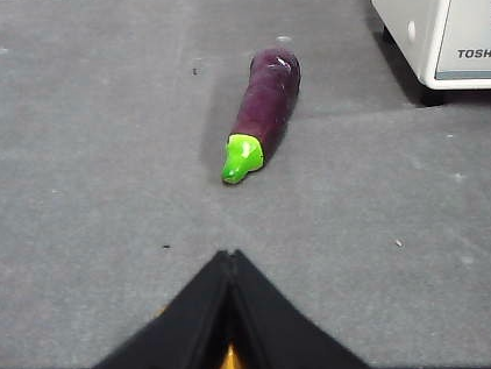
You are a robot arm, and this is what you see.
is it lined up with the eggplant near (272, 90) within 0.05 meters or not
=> Yes
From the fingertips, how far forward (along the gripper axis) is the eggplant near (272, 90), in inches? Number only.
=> 11.4
